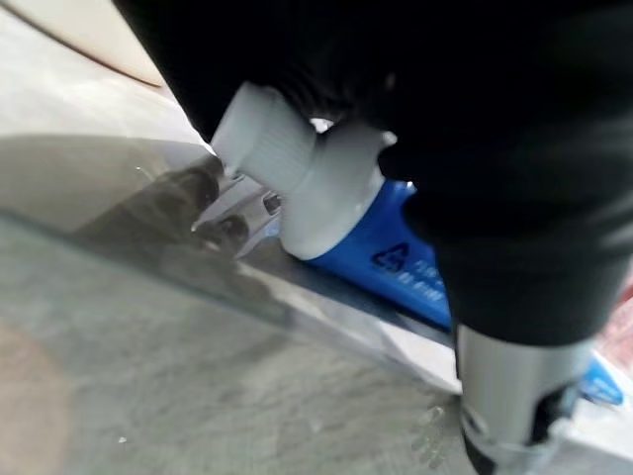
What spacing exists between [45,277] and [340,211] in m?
0.111

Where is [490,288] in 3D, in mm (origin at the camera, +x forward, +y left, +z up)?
(78, -43, -8)

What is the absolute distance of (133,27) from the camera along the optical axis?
0.293ft

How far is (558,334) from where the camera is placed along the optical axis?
0.082 meters

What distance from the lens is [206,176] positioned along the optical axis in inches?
6.72

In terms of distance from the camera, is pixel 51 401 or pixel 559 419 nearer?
pixel 559 419

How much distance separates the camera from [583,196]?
0.057 metres

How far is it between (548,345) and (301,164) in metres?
0.093

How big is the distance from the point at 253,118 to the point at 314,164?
25mm

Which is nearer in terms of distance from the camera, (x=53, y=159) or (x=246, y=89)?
(x=246, y=89)

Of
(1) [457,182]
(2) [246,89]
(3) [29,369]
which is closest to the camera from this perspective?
(1) [457,182]

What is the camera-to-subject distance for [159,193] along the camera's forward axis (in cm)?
14.4

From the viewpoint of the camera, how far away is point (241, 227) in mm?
146

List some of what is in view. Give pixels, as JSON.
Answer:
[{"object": "white cap", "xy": [286, 182]}]

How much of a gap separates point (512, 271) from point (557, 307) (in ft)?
0.056

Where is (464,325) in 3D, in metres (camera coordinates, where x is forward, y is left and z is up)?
(0.098, -0.045, -0.021)

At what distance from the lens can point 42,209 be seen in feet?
0.363

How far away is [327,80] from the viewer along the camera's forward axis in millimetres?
78
